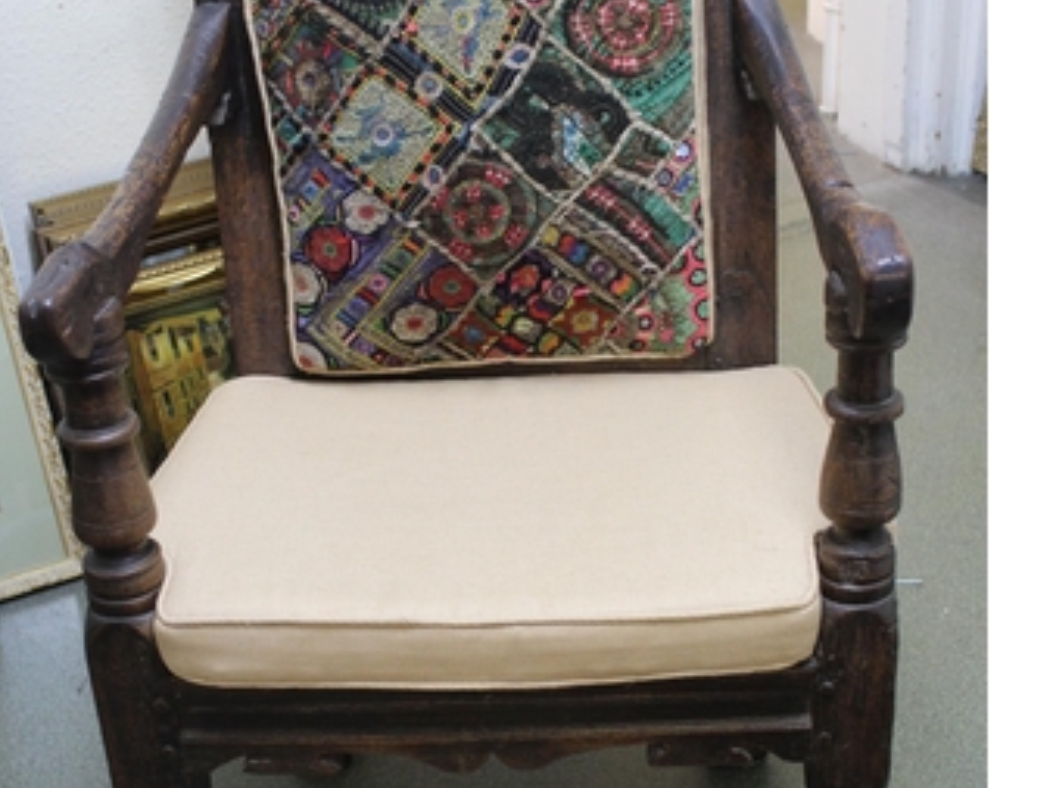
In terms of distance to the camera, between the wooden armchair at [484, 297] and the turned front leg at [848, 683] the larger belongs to the wooden armchair.
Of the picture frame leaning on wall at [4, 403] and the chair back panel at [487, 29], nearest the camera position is the chair back panel.
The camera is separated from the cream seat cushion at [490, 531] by 1.83 metres.
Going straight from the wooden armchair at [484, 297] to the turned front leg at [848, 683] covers 0.49 metres.
